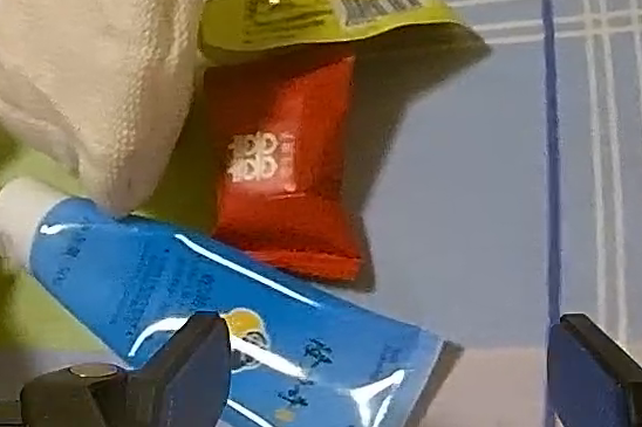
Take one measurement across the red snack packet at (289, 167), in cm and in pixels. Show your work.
Physical size: about 3.4 cm
Edges: (221, 170), (344, 165)
Apparent size = sqrt((344 - 221)^2 + (170 - 165)^2) = 123 px
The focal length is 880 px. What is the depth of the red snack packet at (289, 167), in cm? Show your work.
Distance = focal length * physical size / apparent size = 880 * 3.4 / 123 = 24.3 cm
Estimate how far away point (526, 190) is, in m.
0.239
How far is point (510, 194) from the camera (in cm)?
24.0
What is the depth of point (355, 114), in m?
0.268
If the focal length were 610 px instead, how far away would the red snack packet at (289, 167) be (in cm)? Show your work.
Distance = focal length * physical size / apparent size = 610 * 3.4 / 123 = 16.9 cm
